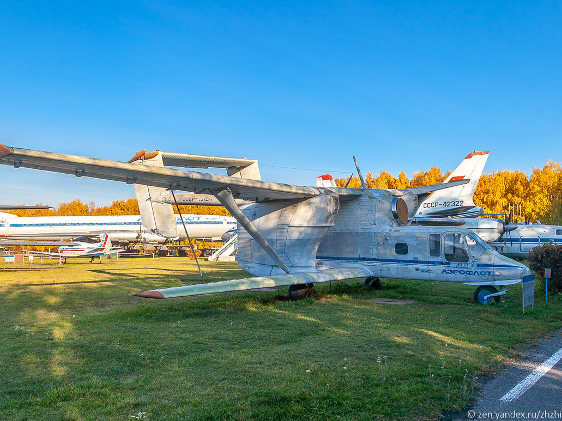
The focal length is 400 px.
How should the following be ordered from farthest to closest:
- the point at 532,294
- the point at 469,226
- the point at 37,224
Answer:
the point at 37,224, the point at 469,226, the point at 532,294

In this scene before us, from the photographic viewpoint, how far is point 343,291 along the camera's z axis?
14202mm

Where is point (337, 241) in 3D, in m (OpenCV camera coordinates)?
(1.86, 1.02, 13.27)

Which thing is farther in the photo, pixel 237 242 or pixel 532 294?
pixel 237 242

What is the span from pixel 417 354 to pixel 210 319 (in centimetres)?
508

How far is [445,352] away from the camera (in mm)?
6549

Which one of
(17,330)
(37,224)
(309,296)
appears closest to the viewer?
(17,330)

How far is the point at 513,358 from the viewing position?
648cm

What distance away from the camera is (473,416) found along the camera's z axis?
4.40m

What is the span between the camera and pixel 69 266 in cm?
2825

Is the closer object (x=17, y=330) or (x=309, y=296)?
(x=17, y=330)

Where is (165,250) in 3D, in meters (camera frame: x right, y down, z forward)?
(-12.68, 4.37, 43.89)

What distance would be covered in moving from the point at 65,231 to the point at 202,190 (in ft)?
124

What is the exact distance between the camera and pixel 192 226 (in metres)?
43.2

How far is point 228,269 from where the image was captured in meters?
24.0

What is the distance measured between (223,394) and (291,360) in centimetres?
161

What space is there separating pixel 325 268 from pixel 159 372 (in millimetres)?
8330

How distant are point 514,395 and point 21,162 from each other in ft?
27.0

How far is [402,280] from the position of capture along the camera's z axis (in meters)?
17.8

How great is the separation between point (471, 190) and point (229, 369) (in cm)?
2552

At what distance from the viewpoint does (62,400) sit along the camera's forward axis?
4.74m

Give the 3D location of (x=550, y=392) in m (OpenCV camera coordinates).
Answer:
(3.35, 2.27, 5.08)

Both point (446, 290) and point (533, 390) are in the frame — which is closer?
point (533, 390)
